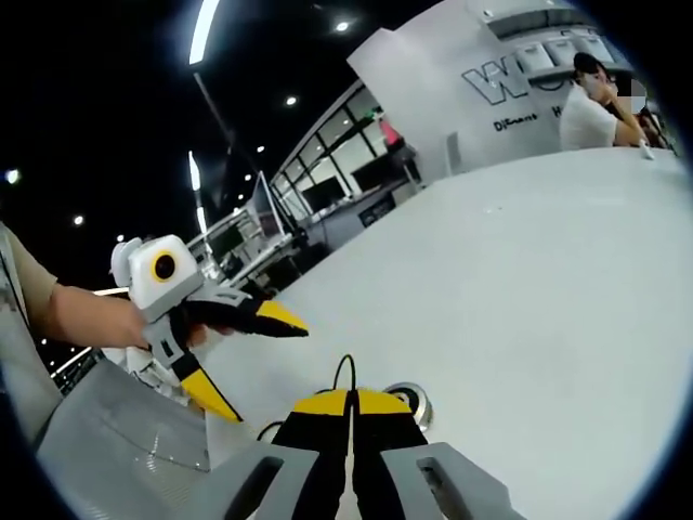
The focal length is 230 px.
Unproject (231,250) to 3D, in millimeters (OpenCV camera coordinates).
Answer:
(-1862, -379, 3268)

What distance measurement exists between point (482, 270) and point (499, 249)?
2.00 inches

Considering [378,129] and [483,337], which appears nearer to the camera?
[483,337]

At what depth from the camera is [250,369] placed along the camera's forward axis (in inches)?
12.16

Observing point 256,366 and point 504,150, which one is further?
point 504,150

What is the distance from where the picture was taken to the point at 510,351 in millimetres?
135

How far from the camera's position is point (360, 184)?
3.451 metres

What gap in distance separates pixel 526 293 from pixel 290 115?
426.1 centimetres

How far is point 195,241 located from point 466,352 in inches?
216.01

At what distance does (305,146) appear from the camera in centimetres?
403.8

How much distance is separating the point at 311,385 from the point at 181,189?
421.1 centimetres

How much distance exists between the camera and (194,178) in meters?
2.640

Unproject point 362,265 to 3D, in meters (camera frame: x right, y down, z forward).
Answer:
(0.027, -0.018, 0.471)

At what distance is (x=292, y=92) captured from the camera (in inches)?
104.71

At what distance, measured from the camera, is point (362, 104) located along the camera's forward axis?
2860 millimetres

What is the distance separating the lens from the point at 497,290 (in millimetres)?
199

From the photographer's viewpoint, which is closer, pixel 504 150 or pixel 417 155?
pixel 504 150

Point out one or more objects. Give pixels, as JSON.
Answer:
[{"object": "metal wheel", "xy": [414, 405]}]
